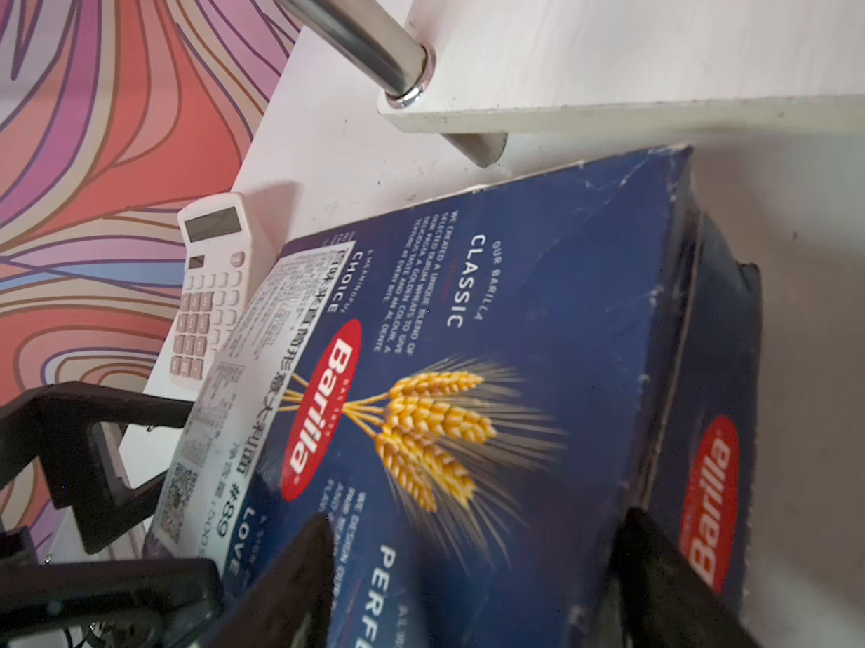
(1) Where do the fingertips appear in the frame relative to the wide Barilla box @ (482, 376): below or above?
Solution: below
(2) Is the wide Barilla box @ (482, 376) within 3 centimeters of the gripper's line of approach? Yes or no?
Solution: yes
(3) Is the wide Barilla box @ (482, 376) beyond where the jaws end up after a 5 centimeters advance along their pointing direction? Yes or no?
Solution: no
